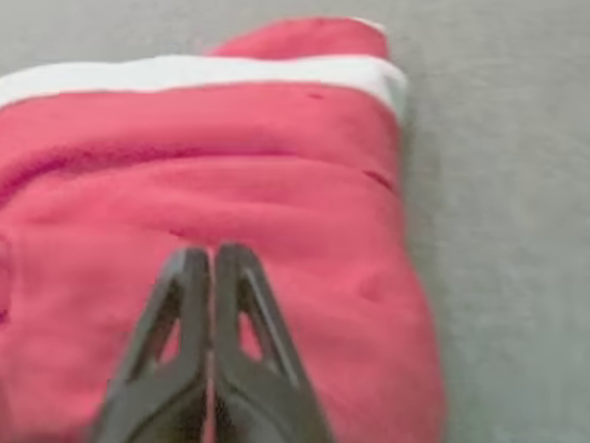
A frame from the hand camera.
Kindly provide the distance between the point at <369, 2> and the point at <318, 332>. Measure in inches. Answer in JSON.
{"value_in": 6.9}
Camera-to-point at <3, 48> range? Measure in inches. Answer in JSON.
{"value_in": 13.5}
which is nearer, the point at <369, 2> or the point at <318, 332>
Answer in JSON.
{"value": "point at <318, 332>"}
Could you figure out which of the point at <119, 246> and the point at <587, 150> is farther away? Answer in JSON.
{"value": "point at <587, 150>"}
The point at <119, 246> to the point at <327, 198>, how far? Measure in inches. Answer in JSON.
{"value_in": 2.0}
